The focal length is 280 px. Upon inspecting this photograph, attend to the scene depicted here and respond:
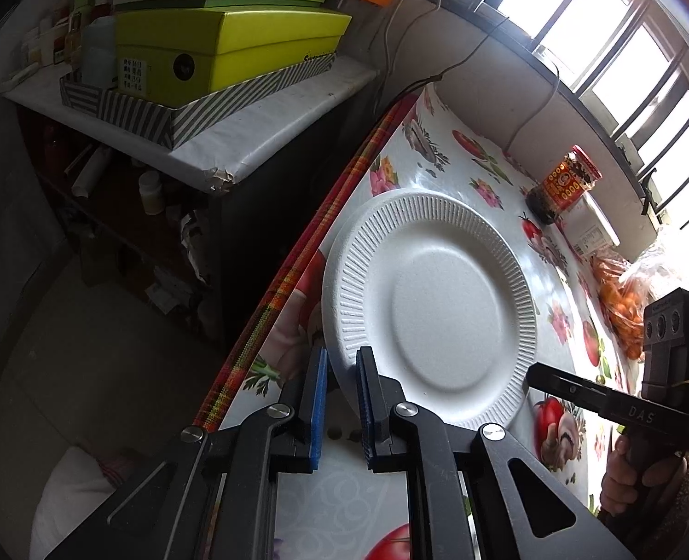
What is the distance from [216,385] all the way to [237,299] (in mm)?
391

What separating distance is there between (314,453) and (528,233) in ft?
1.198

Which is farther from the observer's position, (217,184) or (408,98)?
(408,98)

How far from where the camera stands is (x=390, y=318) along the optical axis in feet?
0.503

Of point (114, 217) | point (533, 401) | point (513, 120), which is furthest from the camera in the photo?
point (513, 120)

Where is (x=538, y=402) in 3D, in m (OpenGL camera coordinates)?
(0.164, -0.102, -0.180)

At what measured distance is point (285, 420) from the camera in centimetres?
7.3

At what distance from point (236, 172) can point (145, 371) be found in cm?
66.3

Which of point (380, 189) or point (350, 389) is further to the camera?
point (380, 189)

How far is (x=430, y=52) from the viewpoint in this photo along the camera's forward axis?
1.297ft

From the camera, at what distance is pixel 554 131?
41.5cm

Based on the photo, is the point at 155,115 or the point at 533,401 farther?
the point at 533,401

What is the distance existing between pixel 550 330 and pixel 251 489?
298 mm

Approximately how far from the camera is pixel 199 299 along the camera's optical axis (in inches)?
23.97

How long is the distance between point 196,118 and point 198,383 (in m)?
0.648

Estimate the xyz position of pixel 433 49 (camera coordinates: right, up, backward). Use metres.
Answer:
(0.173, 0.442, -0.388)

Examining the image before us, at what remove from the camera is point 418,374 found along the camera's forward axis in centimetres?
14.6

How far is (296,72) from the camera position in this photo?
0.870 ft

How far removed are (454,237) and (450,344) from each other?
0.252 feet

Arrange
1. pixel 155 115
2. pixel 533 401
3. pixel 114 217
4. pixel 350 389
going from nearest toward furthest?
pixel 350 389 → pixel 155 115 → pixel 533 401 → pixel 114 217

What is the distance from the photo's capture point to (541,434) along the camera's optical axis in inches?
6.52

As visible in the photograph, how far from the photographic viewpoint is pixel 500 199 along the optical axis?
0.323 meters

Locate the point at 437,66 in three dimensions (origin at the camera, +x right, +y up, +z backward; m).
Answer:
(0.183, 0.415, -0.414)
